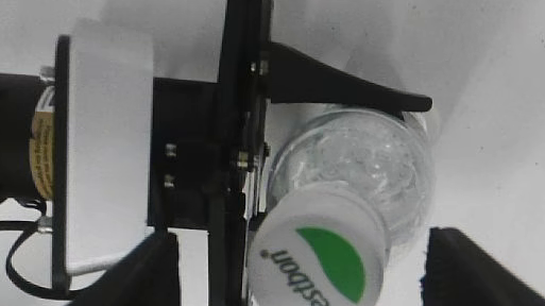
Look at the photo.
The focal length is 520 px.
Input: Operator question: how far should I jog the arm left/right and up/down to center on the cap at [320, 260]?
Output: 3 millimetres to the right and 10 millimetres up in the end effector's frame.
